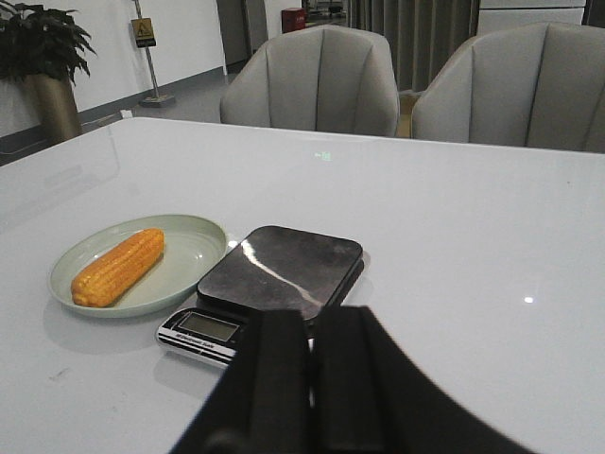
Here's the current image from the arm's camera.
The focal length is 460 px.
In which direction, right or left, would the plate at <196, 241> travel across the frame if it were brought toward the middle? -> right
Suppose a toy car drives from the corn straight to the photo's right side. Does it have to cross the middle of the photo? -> yes
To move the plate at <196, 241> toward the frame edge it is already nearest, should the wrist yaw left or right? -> right
